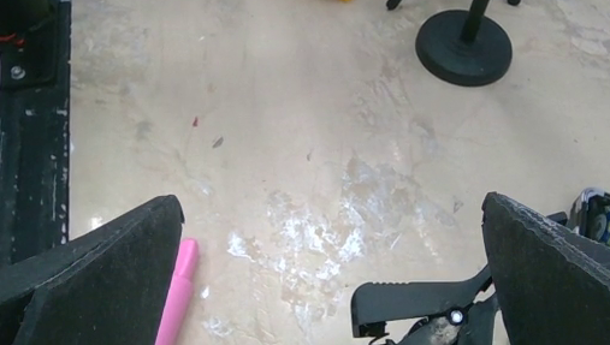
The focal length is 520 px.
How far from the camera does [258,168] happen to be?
0.507 m

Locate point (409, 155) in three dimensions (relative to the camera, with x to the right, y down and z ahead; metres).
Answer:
(0.104, -0.017, 0.515)

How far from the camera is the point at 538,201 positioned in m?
0.488

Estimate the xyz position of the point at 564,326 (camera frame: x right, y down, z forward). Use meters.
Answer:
(0.050, 0.030, 0.100)

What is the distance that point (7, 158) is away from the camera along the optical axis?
505 mm

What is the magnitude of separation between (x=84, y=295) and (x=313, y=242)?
0.382m

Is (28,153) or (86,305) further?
(28,153)

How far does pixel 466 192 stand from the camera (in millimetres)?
493

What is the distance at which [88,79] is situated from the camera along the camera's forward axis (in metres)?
0.563

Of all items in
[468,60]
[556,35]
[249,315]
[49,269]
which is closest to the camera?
[49,269]

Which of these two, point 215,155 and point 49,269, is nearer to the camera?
point 49,269

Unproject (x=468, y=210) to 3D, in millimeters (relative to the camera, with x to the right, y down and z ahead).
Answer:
(153, 36, 483)

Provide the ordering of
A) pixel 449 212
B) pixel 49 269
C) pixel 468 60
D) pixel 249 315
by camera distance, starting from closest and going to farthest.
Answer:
pixel 49 269 → pixel 249 315 → pixel 449 212 → pixel 468 60

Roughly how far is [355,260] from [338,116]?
0.158m

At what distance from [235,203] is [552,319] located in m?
0.398

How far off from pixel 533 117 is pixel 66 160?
473 mm

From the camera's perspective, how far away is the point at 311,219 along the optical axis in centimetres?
47.9

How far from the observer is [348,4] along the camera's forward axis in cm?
62.6

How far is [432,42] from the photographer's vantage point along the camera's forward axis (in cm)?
57.4

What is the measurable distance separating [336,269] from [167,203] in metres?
0.328

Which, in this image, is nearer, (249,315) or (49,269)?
(49,269)

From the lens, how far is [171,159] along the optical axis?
51.2cm

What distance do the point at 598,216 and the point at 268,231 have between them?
28.8cm
